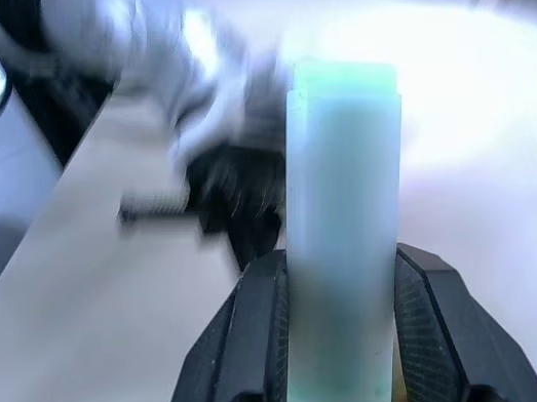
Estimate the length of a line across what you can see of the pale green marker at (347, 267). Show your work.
Actual size ~ 2.3 cm
Edges: (288, 267), (392, 267)
Size in pixels = 392 - 288 = 104 px
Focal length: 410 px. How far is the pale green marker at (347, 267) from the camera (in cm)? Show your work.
Distance from the camera = focal length * actual size / size in pixels = 410 * 2.3 / 104 = 9.1 cm
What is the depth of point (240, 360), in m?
0.061
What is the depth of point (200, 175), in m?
0.193
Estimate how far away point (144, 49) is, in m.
0.225
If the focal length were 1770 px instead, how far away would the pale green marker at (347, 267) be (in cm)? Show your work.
Distance from the camera = focal length * actual size / size in pixels = 1770 * 2.3 / 104 = 39.1 cm
